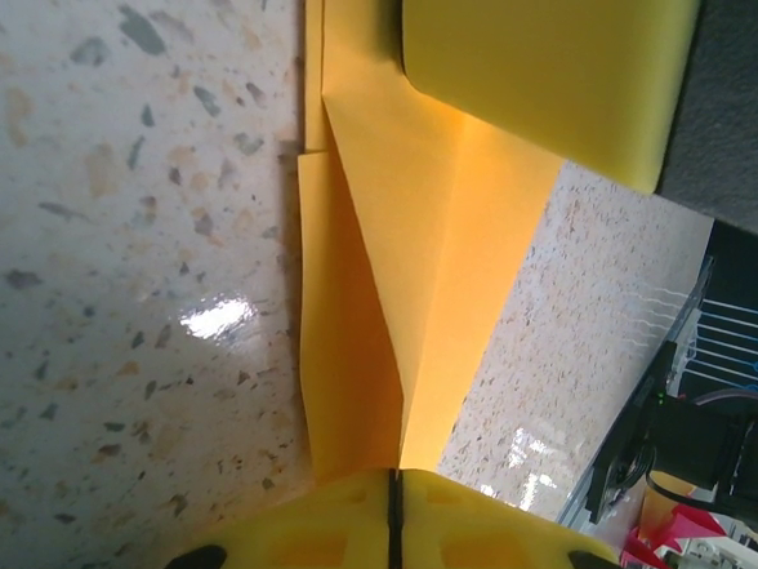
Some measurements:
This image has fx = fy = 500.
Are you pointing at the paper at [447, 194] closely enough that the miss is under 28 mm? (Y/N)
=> N.
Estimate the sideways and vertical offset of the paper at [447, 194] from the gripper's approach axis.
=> 0.4 in right / 1.9 in up.
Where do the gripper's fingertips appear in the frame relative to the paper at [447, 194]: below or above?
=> Below.
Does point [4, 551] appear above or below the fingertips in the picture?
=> Below.
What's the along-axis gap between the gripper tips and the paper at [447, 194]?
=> 1.4 in.
